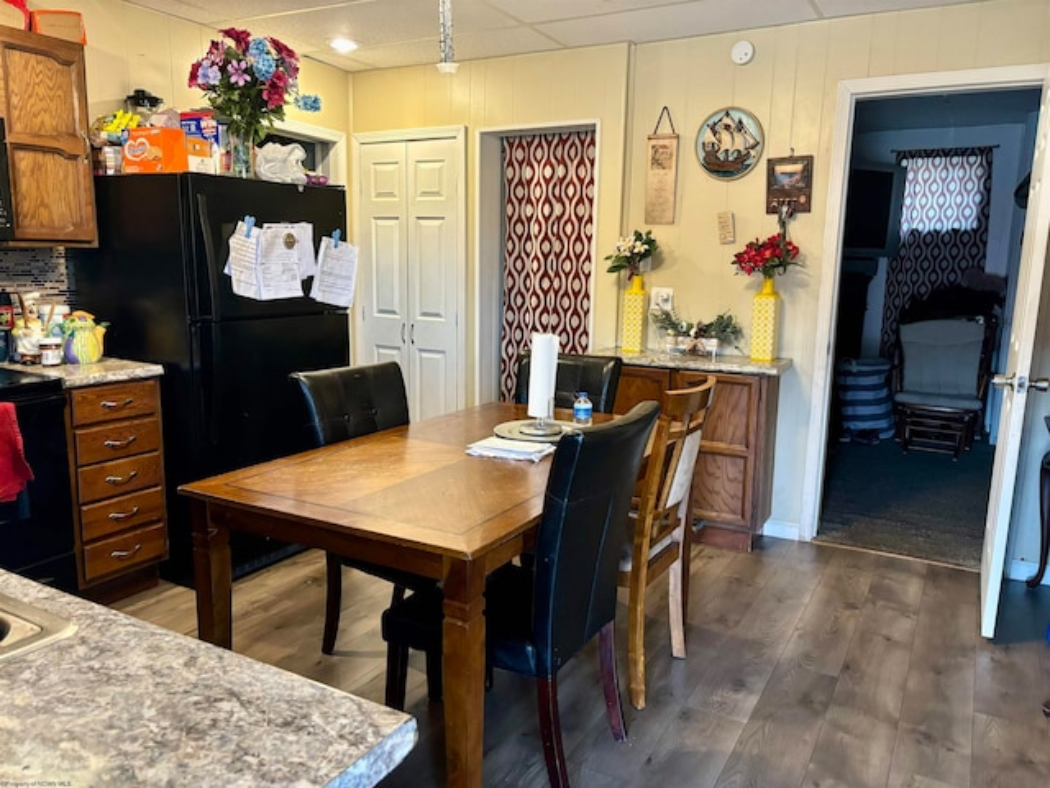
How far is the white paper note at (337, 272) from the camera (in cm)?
361.5
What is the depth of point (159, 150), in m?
3.09
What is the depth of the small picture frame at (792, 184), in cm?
373.4
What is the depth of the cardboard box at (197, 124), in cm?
318.6
